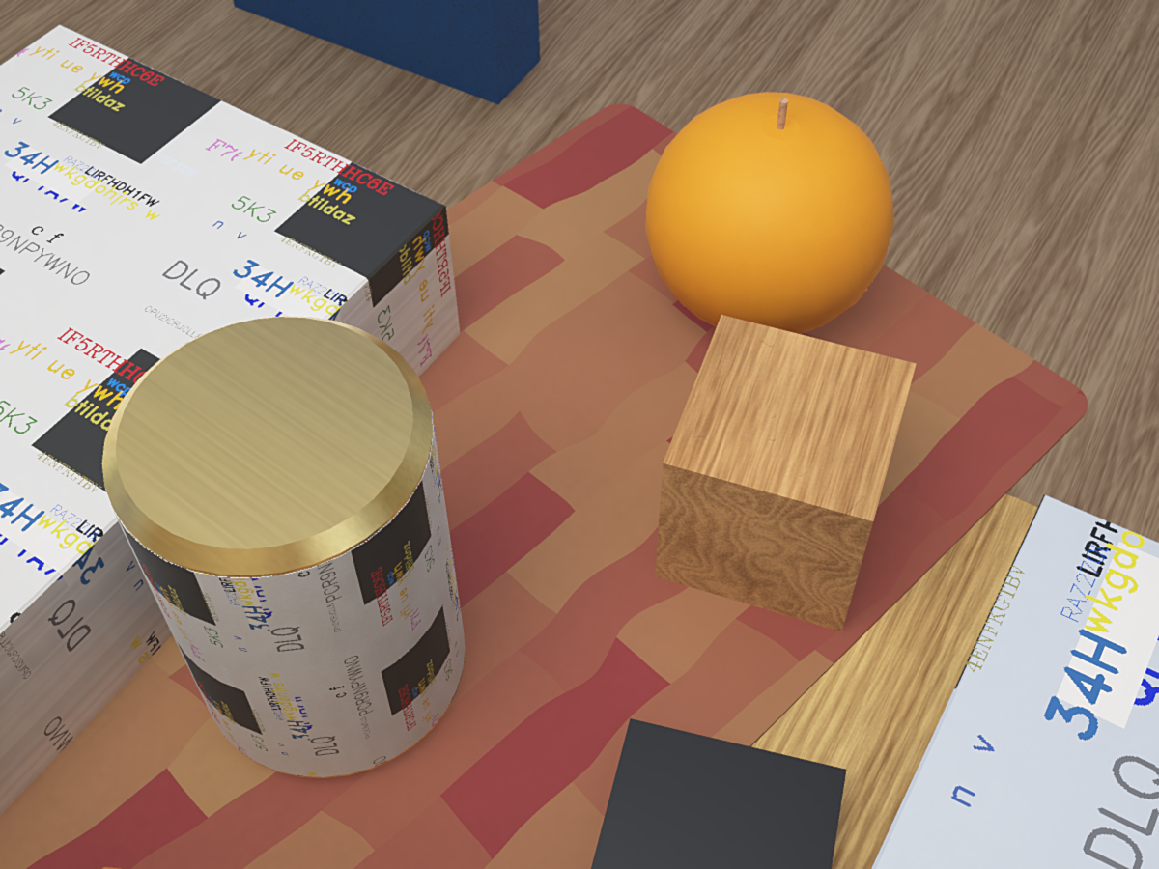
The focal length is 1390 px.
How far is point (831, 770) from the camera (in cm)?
36.7
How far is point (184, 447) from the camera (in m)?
0.31
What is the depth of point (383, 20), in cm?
162.0
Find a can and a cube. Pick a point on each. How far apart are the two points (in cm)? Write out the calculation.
Can: pixel (295, 538), depth ≈ 29.2 cm
Cube: pixel (779, 470), depth ≈ 36.7 cm
Gap across the image ≈ 11.4 cm
Depth gap = 36.7 − 29.2 = 7.5 cm
Distance = √(gap across the image² + depth gap²) = √(11.4² + 7.5²) = 13.6 cm
